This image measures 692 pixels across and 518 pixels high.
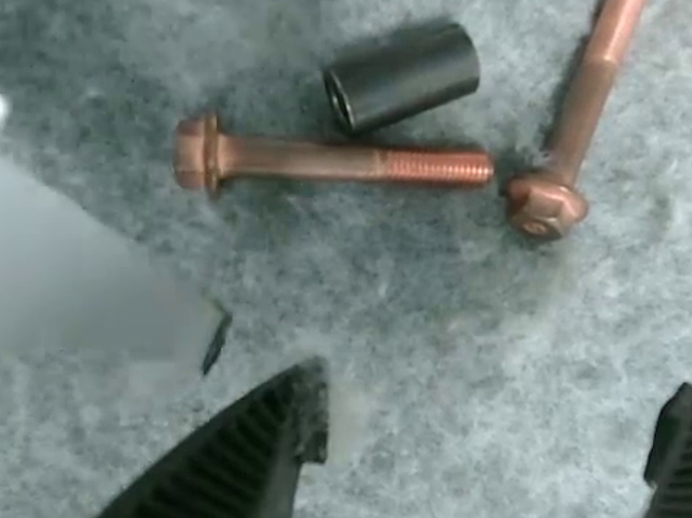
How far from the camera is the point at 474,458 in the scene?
154 millimetres

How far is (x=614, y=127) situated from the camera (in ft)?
0.552

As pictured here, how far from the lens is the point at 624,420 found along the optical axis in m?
0.158

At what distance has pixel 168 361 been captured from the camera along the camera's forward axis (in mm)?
151

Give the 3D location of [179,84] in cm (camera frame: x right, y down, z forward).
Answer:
(-4.0, -4.2, 15.9)

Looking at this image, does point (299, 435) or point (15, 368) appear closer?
point (299, 435)

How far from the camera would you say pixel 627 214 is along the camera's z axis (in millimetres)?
165

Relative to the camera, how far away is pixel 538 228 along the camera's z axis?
0.154m

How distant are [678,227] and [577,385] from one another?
0.164ft

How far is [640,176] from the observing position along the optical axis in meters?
0.167

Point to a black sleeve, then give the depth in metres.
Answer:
(405,75), 0.150 metres

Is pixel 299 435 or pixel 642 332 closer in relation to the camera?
pixel 299 435

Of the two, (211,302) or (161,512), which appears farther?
(211,302)

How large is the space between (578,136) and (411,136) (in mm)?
41

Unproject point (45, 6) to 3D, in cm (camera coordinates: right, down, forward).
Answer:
(-7.1, -6.0, 15.9)

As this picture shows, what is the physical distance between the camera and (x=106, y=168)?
0.155m

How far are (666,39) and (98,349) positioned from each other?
0.165m
